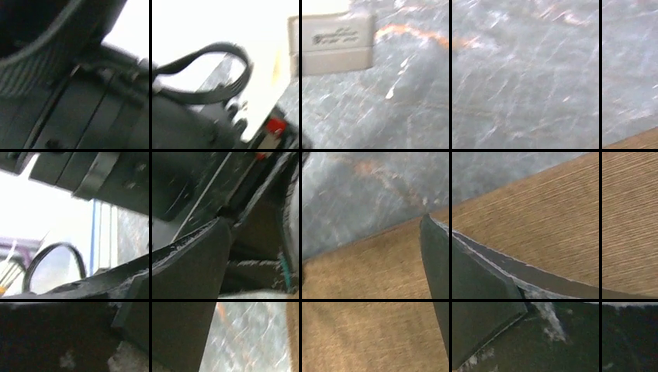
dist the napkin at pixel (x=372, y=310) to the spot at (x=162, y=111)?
0.153 m
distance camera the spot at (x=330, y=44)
0.132 m
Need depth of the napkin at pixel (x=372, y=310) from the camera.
0.197 m
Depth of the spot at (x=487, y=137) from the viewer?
0.188 m
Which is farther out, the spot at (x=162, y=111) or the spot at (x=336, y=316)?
the spot at (x=336, y=316)
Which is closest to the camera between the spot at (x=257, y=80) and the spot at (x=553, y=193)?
the spot at (x=257, y=80)
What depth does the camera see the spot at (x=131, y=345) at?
0.075 m
